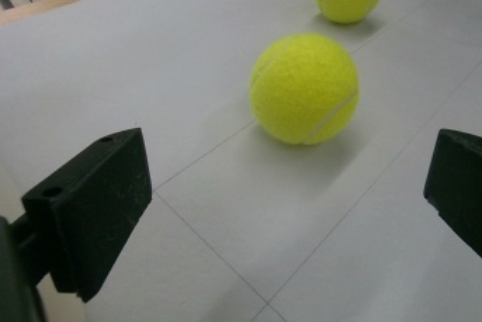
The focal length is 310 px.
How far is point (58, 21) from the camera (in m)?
0.317
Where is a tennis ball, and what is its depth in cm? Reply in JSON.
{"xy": [304, 92], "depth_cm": 15.9}
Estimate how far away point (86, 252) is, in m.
0.065
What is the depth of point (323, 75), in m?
0.159
